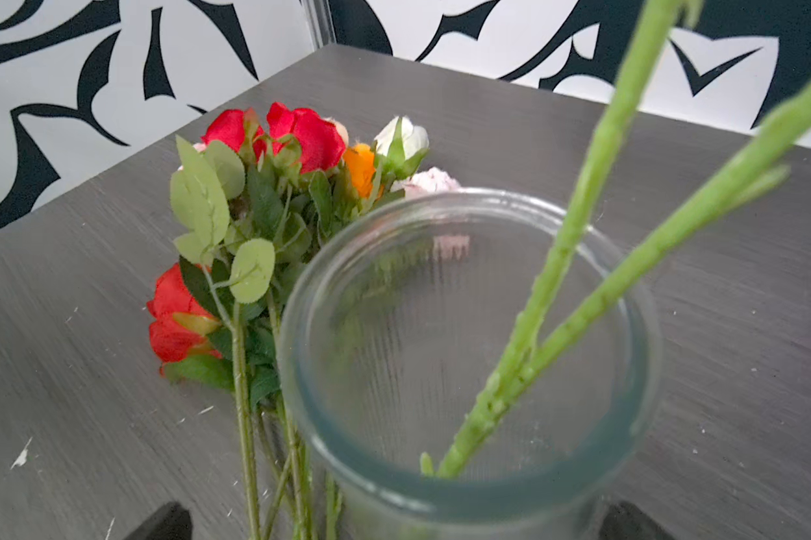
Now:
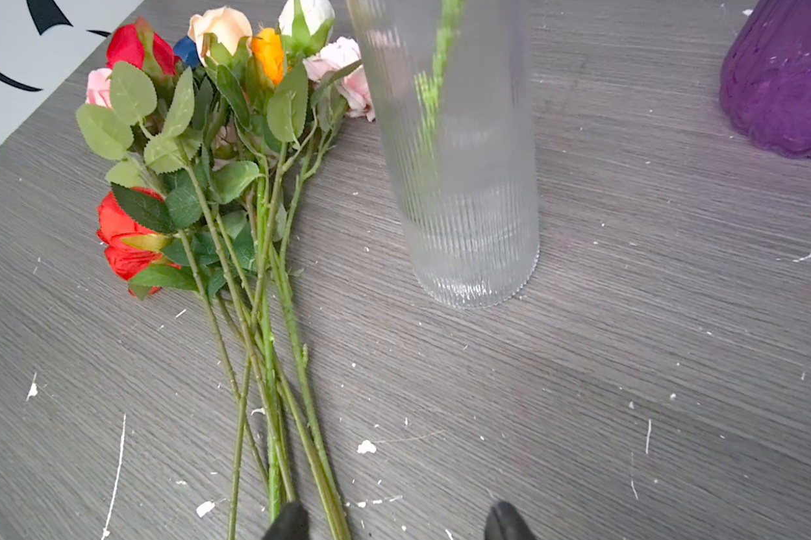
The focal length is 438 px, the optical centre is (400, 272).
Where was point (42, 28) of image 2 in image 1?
[148, 95]
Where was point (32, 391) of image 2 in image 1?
[20, 459]
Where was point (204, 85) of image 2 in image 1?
[294, 183]
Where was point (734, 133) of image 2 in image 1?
out of view
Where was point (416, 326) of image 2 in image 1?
hidden
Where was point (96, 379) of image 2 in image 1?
[94, 465]
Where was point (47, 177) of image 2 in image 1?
[110, 228]
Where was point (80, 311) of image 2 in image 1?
[100, 378]
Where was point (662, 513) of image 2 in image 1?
out of view
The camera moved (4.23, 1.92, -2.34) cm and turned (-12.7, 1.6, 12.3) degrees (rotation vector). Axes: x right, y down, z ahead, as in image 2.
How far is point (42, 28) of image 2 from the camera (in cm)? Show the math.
In image 1: (148, 95)
Lens distortion: small, but non-square pixels can throw off triangulation
Depth ≈ 58.5 cm
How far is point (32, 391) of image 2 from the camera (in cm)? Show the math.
In image 1: (20, 459)
Lens distortion: small, but non-square pixels can throw off triangulation
Depth ≈ 34.4 cm
